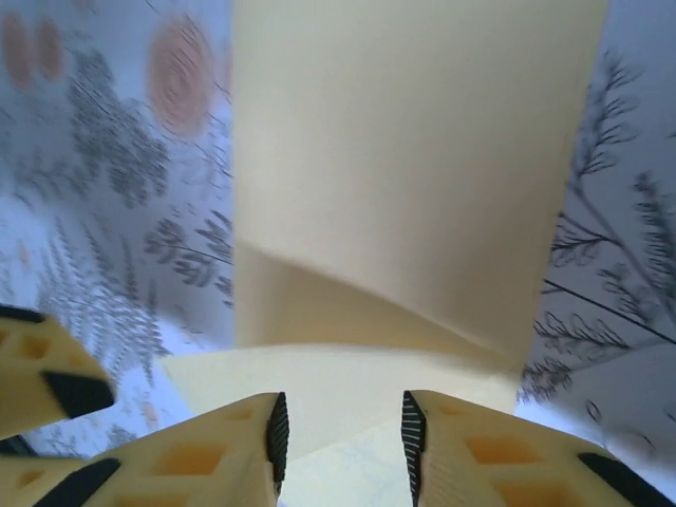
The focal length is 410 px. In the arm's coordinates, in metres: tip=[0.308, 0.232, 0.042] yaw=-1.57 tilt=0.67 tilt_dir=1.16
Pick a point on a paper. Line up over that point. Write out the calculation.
Paper: pixel (423, 158)
Going straight down, the gripper lands at: (406, 361)
Error right in the picture ≈ 0.004 m
Error up in the picture ≈ 0.056 m
Picture right, in the arm's axes = (cos(yaw), sin(yaw)) = (cos(-1.57), sin(-1.57)) = (0.001, -1.000)
Picture up, in the arm's axes = (-sin(yaw), cos(yaw)) = (1.000, 0.001)
Move = error right * picture right + error up * picture up = 0.004 * (0.001, -1.000) + 0.056 * (1.000, 0.001) = (0.056, -0.004) m
Target = tip + move = (0.308, 0.232) + (0.056, -0.004) = (0.364, 0.228) m
Length of the move = sqrt(0.056^2 + (-0.004)^2) = 0.056 m
Lined up to begin with (within 0.02 m)? 0.056 >= 0.02, so no
